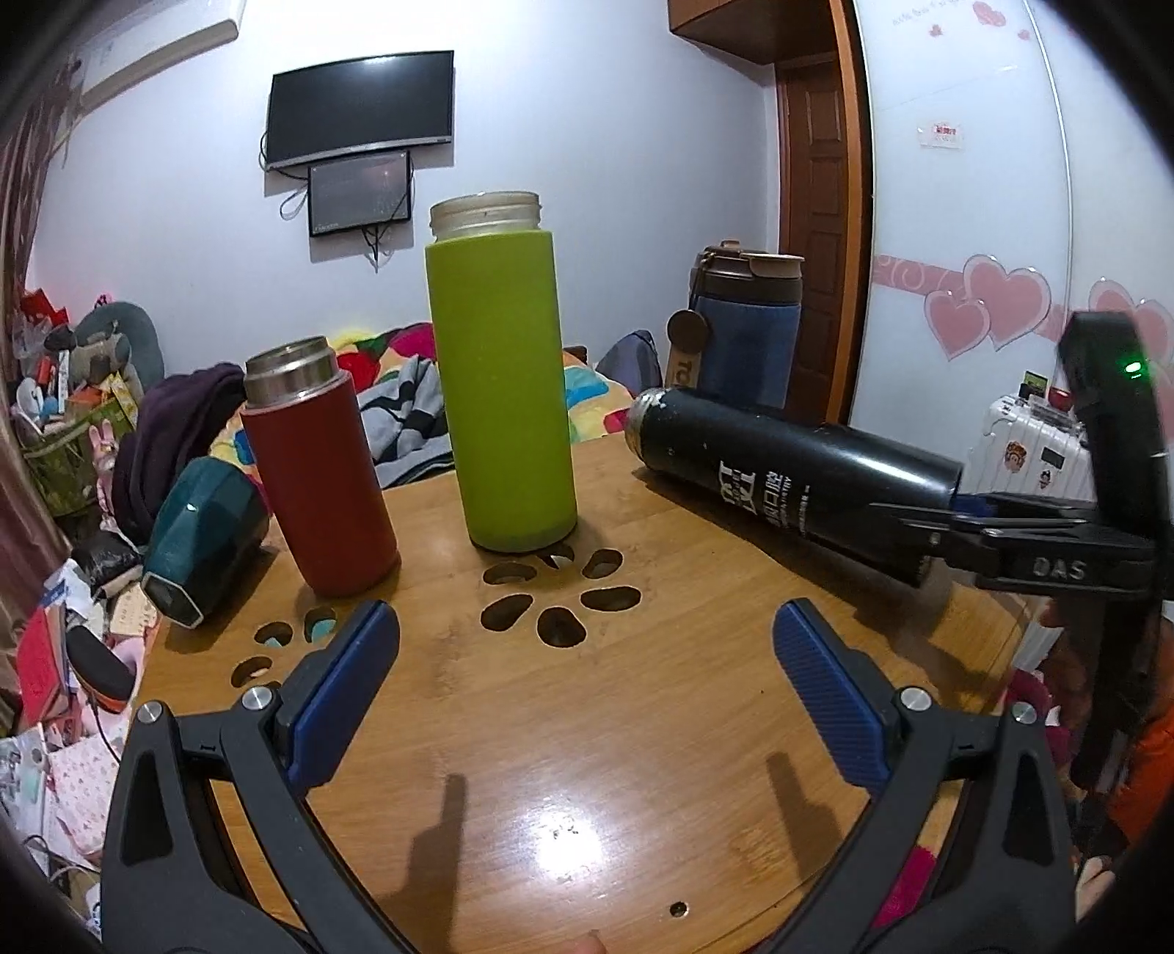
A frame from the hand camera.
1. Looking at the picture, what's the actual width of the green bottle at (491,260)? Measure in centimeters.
5.9 centimeters.
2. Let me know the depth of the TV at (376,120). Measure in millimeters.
1150 millimeters.
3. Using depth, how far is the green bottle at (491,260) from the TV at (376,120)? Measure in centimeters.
173.6 centimeters.
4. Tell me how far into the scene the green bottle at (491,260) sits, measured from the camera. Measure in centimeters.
17.2 centimeters.
